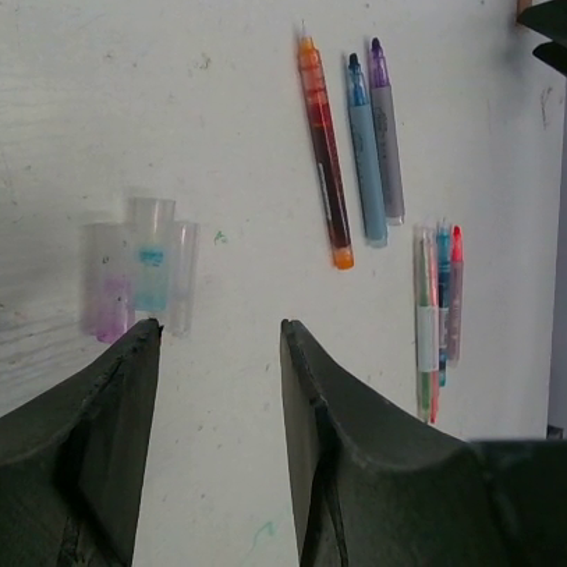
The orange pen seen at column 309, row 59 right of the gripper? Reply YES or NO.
YES
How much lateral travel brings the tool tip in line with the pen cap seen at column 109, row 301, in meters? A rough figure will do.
0.04 metres left
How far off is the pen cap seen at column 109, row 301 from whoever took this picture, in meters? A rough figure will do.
0.18 metres
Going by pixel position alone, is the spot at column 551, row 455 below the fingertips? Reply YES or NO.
YES
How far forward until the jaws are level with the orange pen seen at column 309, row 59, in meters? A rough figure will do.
0.14 metres
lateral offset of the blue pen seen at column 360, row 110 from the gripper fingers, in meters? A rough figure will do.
0.06 metres right
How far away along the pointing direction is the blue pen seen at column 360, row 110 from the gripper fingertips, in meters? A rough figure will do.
0.15 metres
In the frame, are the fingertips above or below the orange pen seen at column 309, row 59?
below
